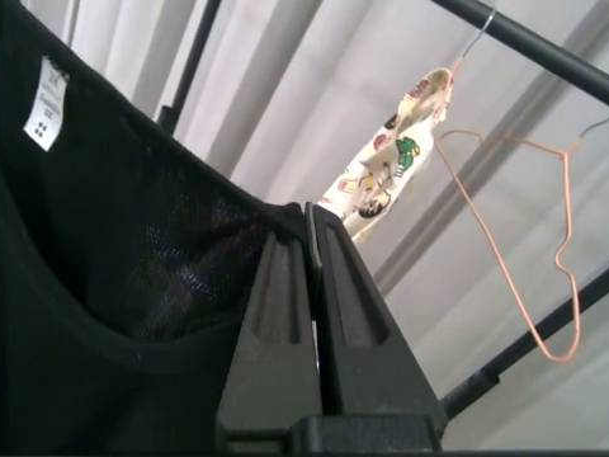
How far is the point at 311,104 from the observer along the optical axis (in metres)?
1.01

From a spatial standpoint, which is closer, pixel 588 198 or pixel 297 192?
pixel 588 198

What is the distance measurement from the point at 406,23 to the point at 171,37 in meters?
0.66

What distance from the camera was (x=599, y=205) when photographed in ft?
2.58

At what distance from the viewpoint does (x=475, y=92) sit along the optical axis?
84.4 cm

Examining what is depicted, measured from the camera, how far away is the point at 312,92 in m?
1.01

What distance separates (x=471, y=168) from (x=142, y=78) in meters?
0.97

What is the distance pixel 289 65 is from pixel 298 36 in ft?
0.23

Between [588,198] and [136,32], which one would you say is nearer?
[588,198]

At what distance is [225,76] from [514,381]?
1029 millimetres

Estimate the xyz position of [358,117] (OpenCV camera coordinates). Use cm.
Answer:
(12.2, -25.8, 96.5)

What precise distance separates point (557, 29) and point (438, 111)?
1.380 ft

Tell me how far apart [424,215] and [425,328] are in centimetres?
28.1

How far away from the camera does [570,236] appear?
2.662 feet

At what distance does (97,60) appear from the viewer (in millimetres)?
1286

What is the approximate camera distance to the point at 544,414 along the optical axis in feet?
2.99

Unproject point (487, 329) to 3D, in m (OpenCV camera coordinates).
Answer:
(0.404, 0.224, 0.944)

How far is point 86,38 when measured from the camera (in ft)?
4.23

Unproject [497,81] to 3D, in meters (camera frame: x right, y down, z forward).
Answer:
(0.370, -0.283, 0.820)

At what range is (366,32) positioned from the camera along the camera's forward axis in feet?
2.99
